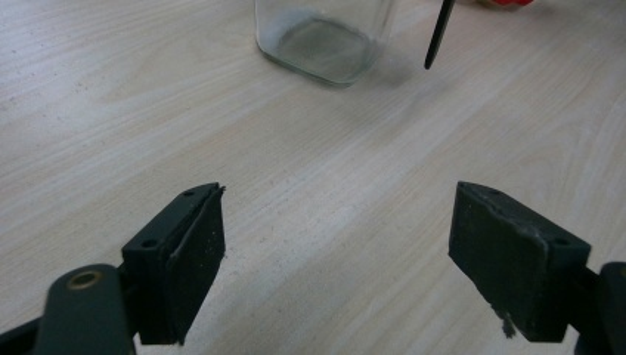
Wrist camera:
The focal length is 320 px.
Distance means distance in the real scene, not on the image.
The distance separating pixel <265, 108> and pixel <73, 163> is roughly 9.3 centimeters.
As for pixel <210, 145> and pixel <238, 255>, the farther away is pixel <210, 145>.
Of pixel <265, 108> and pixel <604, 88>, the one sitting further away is pixel <604, 88>.
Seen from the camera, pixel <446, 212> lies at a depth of 14.8 centimeters.
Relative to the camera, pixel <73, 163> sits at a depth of 14.5 centimeters.
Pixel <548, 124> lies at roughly 18.1 centimeters from the camera.
